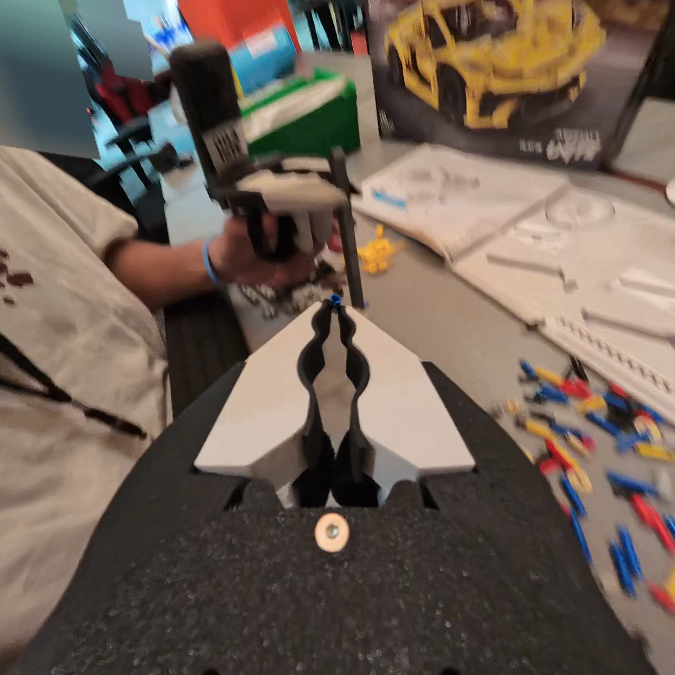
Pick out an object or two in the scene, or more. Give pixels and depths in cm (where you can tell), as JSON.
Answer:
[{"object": "yellow car", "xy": [493, 73], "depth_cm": 37.3}, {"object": "green box", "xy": [303, 120], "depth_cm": 50.0}, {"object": "small blue pin", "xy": [334, 300]}]

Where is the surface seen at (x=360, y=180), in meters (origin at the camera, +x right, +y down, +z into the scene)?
(0.041, -0.287, 0.517)

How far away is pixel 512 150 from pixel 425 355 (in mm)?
358

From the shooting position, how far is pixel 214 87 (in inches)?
8.74

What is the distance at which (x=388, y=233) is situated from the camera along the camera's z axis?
411mm

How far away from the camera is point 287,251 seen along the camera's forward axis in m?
0.248

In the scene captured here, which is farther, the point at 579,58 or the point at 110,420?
the point at 579,58

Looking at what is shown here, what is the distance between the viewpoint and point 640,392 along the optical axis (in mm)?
218

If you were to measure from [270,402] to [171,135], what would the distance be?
4.601ft

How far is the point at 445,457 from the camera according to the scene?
66 mm

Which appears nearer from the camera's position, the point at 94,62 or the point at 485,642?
the point at 485,642

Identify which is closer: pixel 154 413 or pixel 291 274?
pixel 291 274

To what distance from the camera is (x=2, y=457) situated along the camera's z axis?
0.209 m

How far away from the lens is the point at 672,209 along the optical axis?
12.00 inches

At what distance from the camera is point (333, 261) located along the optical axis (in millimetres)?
410

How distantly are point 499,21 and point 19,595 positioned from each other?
2.322 ft

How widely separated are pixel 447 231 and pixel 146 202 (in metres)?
1.499

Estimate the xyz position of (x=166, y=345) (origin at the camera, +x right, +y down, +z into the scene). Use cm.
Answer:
(-22.6, 1.1, 37.5)
